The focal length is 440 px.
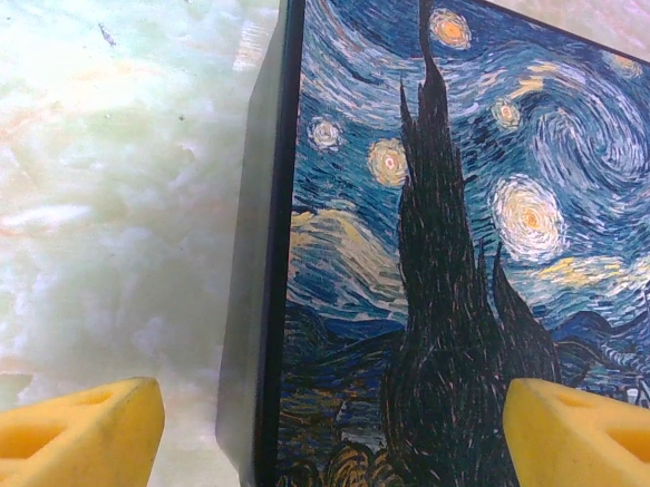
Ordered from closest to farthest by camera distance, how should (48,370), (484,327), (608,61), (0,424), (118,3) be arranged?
(0,424)
(484,327)
(48,370)
(608,61)
(118,3)

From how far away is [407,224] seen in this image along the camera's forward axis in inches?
5.03

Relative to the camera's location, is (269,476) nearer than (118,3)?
Yes

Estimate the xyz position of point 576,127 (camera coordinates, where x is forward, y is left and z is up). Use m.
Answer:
(0.165, -0.097, 0.045)

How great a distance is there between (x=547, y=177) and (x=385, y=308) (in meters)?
0.082

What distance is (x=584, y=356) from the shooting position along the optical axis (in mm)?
140

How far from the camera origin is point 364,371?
11.2 cm

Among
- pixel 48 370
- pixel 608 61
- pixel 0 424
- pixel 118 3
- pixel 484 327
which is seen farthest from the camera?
pixel 118 3

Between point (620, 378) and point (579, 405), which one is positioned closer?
point (579, 405)

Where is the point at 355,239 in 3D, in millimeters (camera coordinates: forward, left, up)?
(121, -8, 1)

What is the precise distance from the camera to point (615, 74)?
18.2cm

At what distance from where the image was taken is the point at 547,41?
0.564 feet

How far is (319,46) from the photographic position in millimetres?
133

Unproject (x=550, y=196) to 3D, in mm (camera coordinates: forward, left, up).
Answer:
(151, -79, 16)

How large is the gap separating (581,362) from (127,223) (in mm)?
176

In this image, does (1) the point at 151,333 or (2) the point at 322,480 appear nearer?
(2) the point at 322,480

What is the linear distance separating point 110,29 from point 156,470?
0.628ft

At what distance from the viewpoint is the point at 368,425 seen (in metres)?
0.108

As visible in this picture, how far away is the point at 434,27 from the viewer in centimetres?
15.2

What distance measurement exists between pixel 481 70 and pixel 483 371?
10.3 centimetres

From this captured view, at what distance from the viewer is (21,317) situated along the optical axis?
6.37 inches

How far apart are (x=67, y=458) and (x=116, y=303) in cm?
12.2

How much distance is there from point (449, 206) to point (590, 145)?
0.246ft
